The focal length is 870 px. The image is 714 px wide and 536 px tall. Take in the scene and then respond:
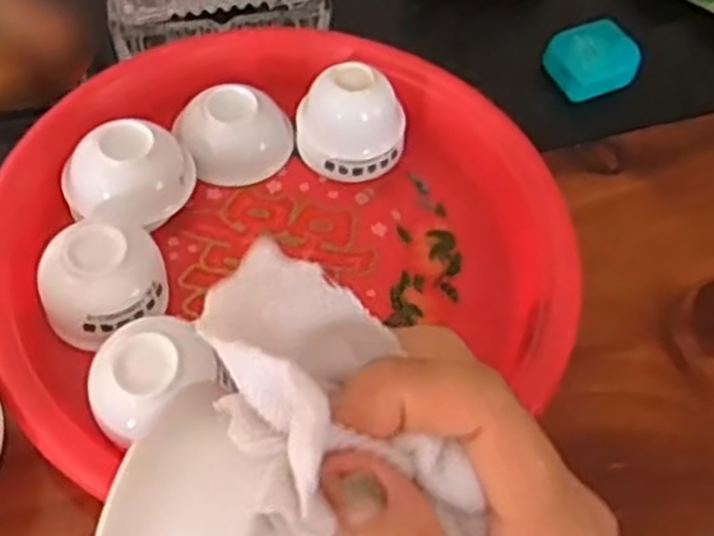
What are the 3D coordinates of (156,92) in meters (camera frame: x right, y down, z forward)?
(-0.102, -0.089, 0.427)

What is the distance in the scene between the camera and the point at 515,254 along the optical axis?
396 mm

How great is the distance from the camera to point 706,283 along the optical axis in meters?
0.412

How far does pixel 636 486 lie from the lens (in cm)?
36.7

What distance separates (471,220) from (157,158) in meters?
0.150

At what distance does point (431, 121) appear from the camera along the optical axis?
435mm

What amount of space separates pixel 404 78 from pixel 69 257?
0.193 meters

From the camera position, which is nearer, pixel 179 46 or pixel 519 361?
pixel 519 361

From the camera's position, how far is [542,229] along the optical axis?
1.290ft

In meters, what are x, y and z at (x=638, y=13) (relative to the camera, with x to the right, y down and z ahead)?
(0.166, -0.151, 0.517)

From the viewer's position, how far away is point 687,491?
1.215 ft

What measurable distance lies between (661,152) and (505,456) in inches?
11.96

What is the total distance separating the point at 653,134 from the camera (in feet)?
1.528

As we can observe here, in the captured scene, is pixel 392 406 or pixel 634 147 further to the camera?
pixel 634 147

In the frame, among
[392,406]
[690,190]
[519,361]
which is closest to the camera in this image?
[392,406]

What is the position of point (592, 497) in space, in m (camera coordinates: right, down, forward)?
(0.054, 0.052, 0.213)

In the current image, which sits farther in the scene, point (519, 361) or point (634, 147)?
point (634, 147)

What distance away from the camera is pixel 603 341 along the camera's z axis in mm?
395

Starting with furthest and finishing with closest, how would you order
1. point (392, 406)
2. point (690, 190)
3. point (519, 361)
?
point (690, 190), point (519, 361), point (392, 406)

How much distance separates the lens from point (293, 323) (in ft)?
0.703

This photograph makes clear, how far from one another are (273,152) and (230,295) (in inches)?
9.15

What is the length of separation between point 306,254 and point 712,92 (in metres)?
0.250

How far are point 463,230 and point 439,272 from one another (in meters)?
0.026
